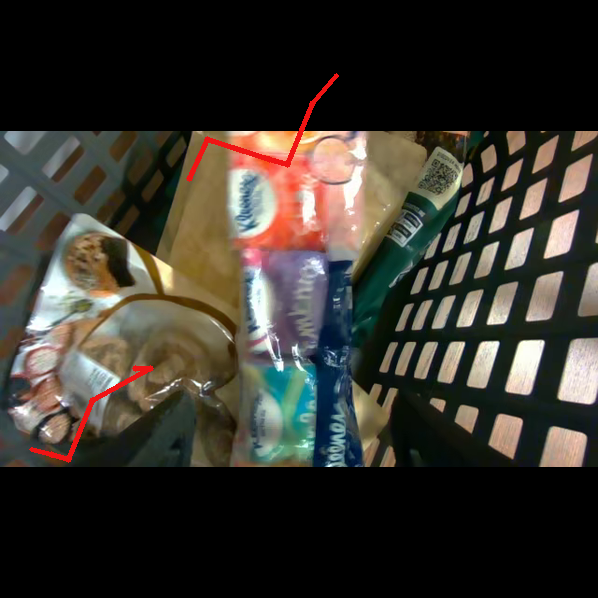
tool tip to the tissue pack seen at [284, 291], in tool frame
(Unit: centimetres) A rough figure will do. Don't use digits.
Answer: One centimetre to the left, one centimetre up, six centimetres forward
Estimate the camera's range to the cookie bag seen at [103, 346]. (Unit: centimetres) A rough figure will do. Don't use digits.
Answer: Nineteen centimetres
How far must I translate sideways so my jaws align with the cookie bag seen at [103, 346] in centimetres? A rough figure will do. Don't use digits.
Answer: Twelve centimetres to the left
